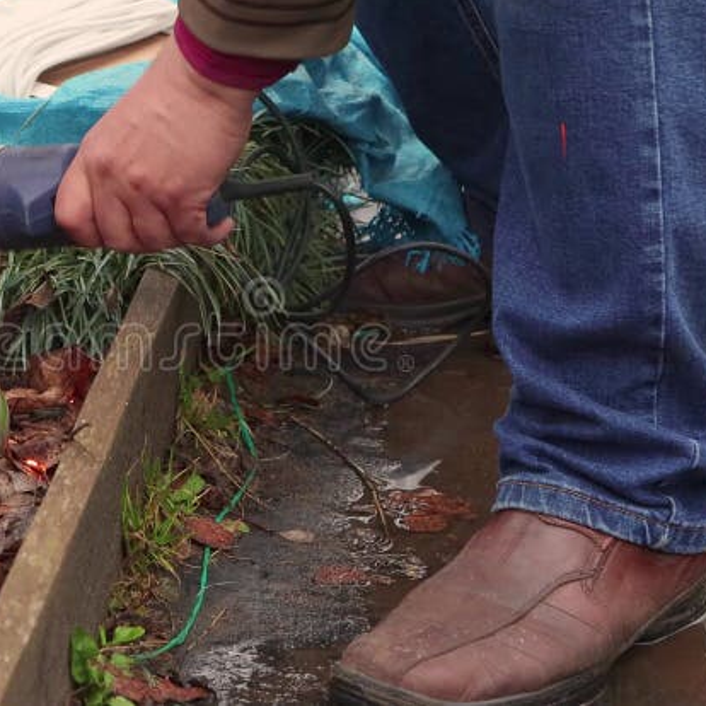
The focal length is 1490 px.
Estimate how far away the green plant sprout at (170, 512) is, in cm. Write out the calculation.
Edges: (168, 463), (168, 574)
Real size ≈ 17.6 cm
Apparent size = 574 − 463 = 111 px
Distance from the camera = focal length × real size ÷ apparent size = 1490 × 17.6 ÷ 111 = 236.3 cm
